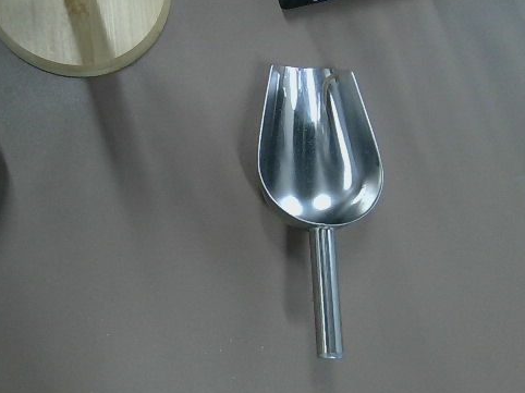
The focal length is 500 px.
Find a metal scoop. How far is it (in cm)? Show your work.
Position in the image: (319, 164)
Endpoints: (282, 217), (379, 194)
Apparent size = √((379 - 282)² + (217 - 194)²) = 100 px
Actual size ≈ 7.7 cm
Distance from the camera = focal length · actual size / apparent size = 500 · 7.7 / 100 = 38.5 cm
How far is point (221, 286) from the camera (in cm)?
39.9
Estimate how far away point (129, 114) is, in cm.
40.4
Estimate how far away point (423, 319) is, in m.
0.417
